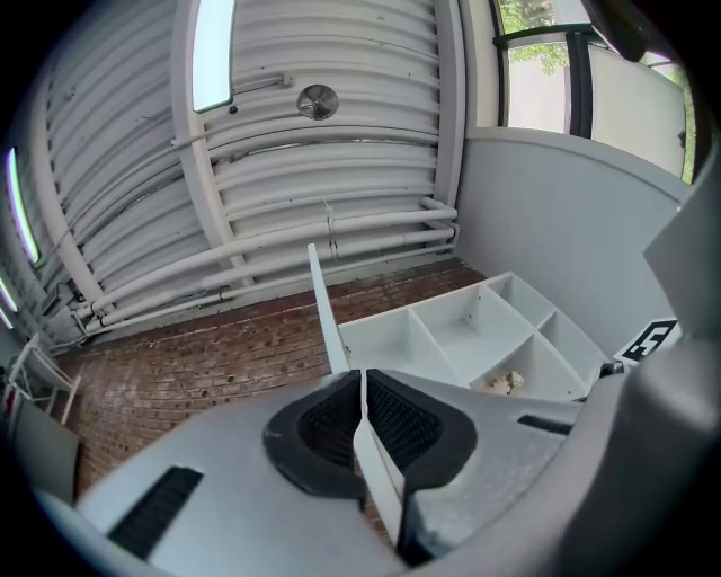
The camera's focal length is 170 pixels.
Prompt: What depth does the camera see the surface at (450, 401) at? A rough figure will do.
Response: 2 in.

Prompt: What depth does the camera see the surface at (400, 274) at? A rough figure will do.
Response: 52 in.

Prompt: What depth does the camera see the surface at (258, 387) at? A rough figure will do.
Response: 26 in.

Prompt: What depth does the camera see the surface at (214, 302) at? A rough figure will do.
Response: 41 in.

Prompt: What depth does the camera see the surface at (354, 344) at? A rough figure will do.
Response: 25 in.

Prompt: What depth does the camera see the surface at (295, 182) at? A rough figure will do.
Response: 43 in.

